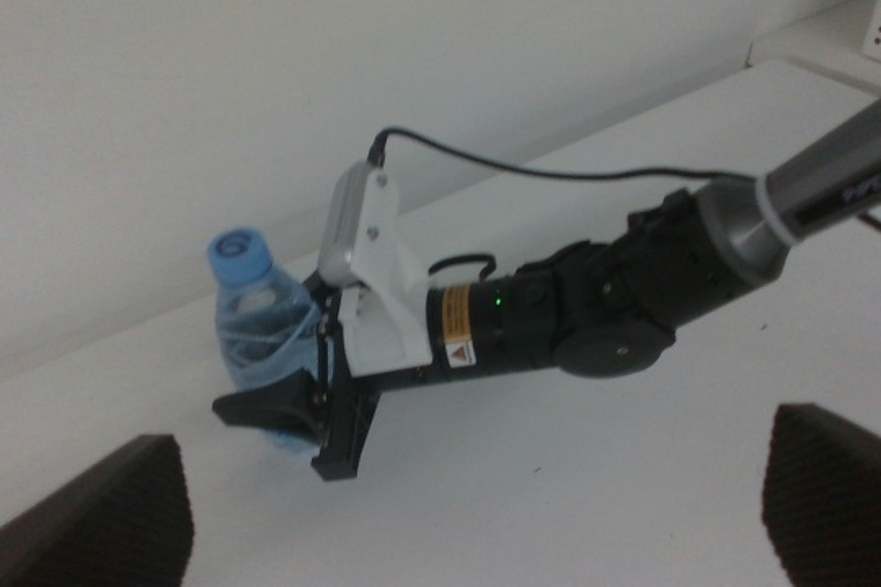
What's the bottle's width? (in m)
0.053
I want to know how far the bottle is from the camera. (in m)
0.413
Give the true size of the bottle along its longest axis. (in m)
0.088
